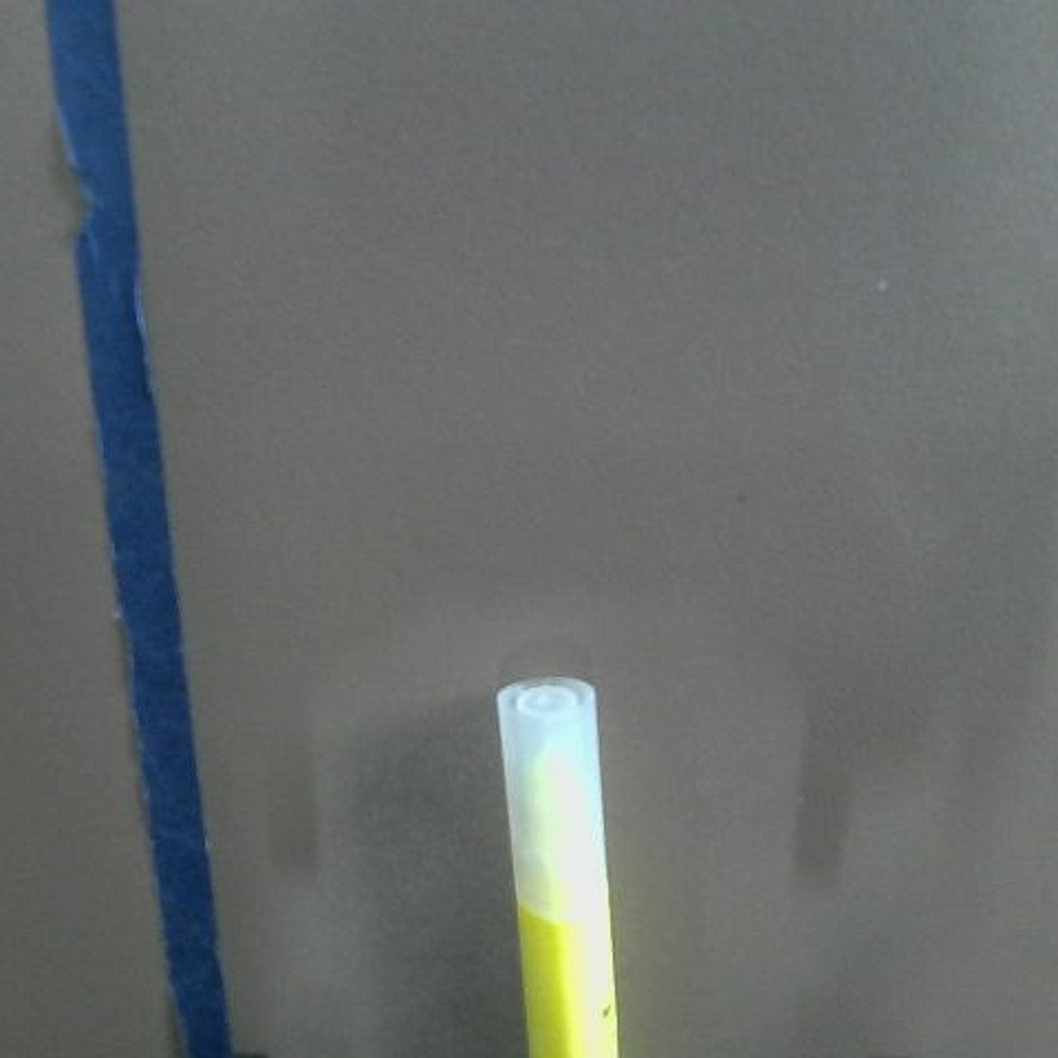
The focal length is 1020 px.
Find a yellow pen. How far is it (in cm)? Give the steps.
Pixel: (547, 715)
Edges: (513, 872), (605, 865)
Size in the image = √((605 - 513)² + (872 - 865)²) = 92 px
True size ≈ 1.5 cm
Distance = focal length × true size / size in the image = 1020 × 1.5 / 92 = 16.6 cm
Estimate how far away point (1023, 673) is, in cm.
16.9
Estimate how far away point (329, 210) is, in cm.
15.3
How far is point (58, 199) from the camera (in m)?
0.153
